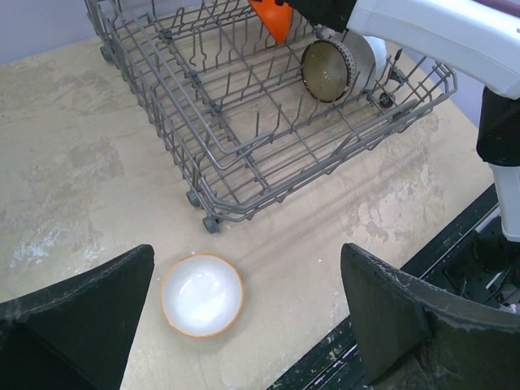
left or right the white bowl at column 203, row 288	left
